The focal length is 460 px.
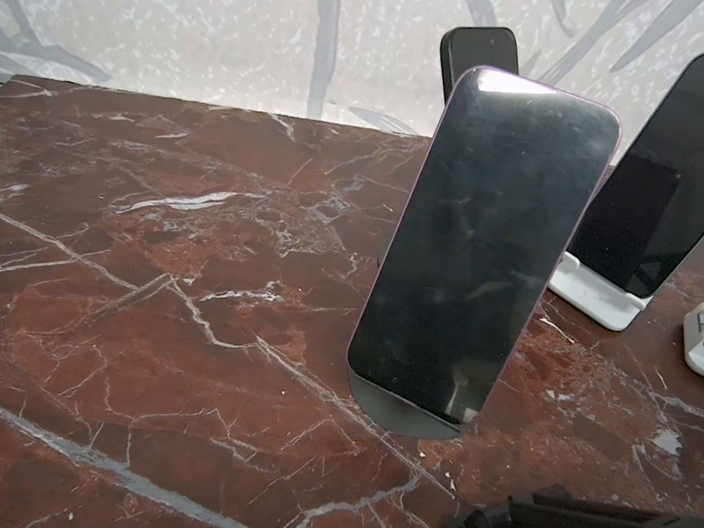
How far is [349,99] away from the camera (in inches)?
22.45

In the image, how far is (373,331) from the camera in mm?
229

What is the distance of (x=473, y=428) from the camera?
0.272 metres

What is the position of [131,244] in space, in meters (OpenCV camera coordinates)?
(-0.161, -0.013, 0.320)

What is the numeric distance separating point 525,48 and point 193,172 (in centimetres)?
40.1

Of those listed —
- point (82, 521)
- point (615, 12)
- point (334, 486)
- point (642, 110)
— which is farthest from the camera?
point (642, 110)

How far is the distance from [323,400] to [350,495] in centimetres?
5.3

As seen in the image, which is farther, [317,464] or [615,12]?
[615,12]

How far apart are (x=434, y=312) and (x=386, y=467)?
8.4cm

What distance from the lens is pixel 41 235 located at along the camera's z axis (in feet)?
1.006

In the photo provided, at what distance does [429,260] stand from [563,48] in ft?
1.506

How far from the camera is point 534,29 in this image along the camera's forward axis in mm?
554

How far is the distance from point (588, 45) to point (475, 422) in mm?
473

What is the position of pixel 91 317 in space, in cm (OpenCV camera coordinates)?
(-16.0, 3.1, 26.5)

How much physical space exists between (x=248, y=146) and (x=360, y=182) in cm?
11.8

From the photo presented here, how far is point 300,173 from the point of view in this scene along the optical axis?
0.443 metres

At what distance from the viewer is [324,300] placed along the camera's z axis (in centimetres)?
32.2

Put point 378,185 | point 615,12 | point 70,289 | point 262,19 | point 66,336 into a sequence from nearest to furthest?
point 66,336 → point 70,289 → point 378,185 → point 262,19 → point 615,12

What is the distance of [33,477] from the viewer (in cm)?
19.1

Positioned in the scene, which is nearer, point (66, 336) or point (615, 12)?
point (66, 336)

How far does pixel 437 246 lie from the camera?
0.221 m

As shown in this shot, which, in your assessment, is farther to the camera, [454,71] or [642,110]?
[642,110]

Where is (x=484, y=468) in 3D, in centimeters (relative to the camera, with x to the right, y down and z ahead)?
(7.2, 10.6, 25.4)
